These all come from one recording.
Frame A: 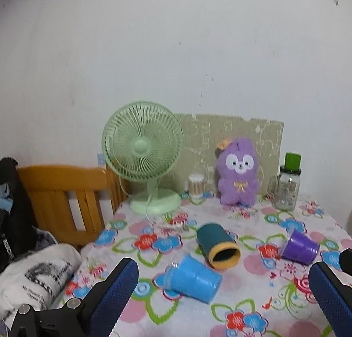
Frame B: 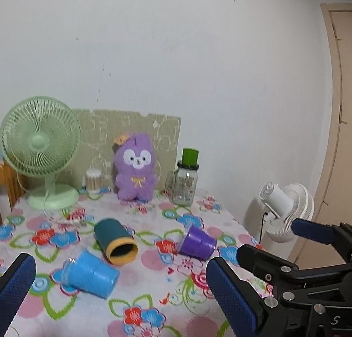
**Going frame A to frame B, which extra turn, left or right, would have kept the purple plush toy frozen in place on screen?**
left

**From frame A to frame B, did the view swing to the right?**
yes

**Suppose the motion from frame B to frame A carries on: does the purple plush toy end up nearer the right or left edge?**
right

